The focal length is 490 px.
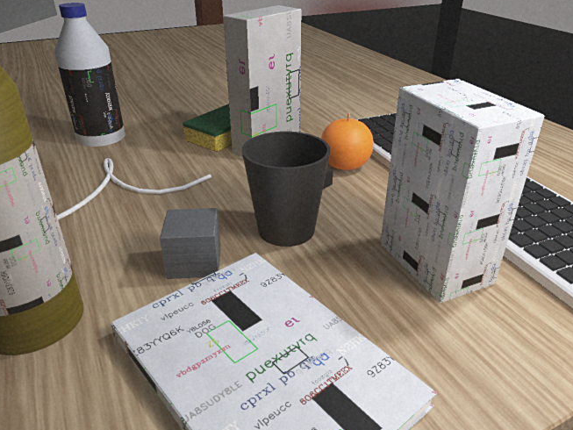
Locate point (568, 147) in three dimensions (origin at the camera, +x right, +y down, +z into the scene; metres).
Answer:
(0.399, -0.095, 0.679)

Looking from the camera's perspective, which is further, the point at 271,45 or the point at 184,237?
the point at 271,45

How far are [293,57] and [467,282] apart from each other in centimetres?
36.8

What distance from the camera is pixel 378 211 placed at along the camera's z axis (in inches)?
21.19

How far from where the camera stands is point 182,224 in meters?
0.43

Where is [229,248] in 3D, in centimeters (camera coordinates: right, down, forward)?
(-5.6, 3.3, 48.0)

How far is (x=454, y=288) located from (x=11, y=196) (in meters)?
0.34

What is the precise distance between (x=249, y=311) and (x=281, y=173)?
122 mm

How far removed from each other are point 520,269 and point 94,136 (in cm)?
55.5

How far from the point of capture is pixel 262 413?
30.8cm

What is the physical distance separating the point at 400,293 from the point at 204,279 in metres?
0.17

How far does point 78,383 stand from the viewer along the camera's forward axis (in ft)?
1.14

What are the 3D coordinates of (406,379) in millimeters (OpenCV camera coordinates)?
(82, 112, 329)

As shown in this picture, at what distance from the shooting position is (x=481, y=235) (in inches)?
15.27

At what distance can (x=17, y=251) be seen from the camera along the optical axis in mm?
330

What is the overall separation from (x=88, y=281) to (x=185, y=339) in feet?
0.44

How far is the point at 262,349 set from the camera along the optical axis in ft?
1.16

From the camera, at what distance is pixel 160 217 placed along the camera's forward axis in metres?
0.53

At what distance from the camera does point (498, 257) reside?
1.358 ft
